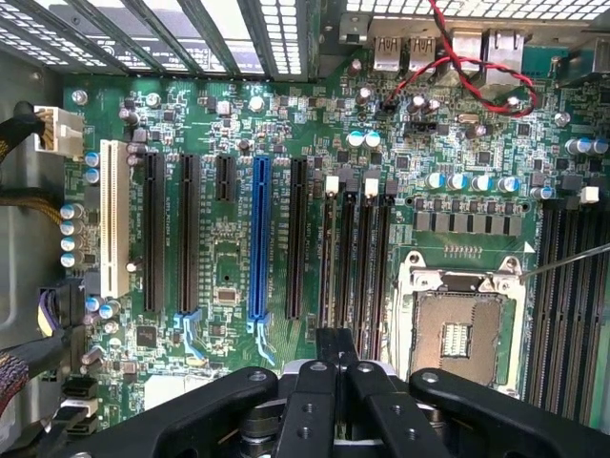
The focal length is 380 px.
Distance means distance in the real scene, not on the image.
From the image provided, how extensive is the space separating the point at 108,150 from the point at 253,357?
142mm

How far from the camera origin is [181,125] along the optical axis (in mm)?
212

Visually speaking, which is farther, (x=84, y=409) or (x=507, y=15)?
(x=84, y=409)

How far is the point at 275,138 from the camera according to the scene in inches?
8.32

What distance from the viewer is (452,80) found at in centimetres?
19.8

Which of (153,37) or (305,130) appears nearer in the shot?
(153,37)

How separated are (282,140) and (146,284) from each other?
112mm

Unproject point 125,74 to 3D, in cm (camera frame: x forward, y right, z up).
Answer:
(21.1, -10.2, 9.0)

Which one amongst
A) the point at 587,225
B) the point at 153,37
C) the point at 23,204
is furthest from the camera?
the point at 587,225

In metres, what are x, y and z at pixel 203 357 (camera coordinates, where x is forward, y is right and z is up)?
(0.218, -0.059, -0.072)

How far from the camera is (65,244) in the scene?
210 mm

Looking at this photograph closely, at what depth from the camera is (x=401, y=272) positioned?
0.708ft

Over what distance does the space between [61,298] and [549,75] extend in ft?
0.96

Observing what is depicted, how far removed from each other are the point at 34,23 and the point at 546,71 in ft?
0.81

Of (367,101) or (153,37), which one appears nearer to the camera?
(153,37)

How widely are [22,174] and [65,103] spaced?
0.05m

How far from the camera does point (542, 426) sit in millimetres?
80

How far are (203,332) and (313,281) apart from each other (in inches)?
2.86

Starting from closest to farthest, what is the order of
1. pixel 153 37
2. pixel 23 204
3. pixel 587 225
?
pixel 153 37 < pixel 23 204 < pixel 587 225

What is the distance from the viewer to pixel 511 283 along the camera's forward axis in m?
0.21

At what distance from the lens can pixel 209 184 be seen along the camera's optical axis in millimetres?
215

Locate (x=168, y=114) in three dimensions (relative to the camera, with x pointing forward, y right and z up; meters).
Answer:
(0.211, -0.077, 0.067)

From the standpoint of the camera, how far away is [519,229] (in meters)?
0.21
